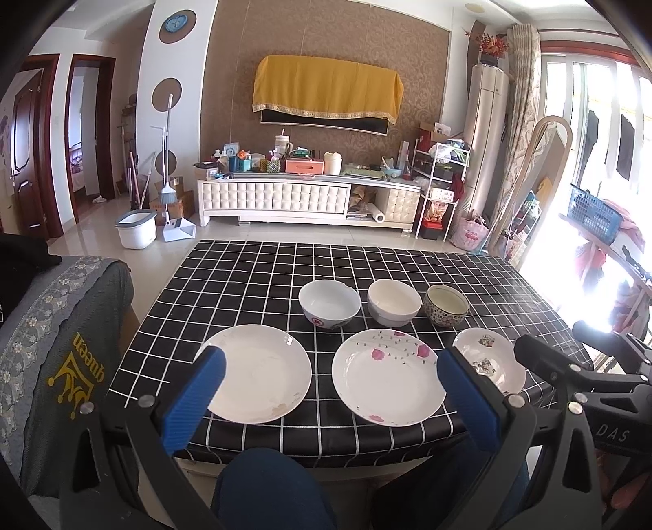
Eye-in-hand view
true distance point column 290, row 447 to point column 141, row 133:
2.54 m
depth order point column 289, row 112 vs point column 290, row 447 - farther:
Point column 289, row 112
additional distance point column 477, row 232 beyond point column 126, row 317:
1.25 m
point column 141, row 133 z distance from camera:
1.49 m
point column 444, row 181 camera distance:
1.76 m
point column 400, row 189 depth (from camera):
1.84 m
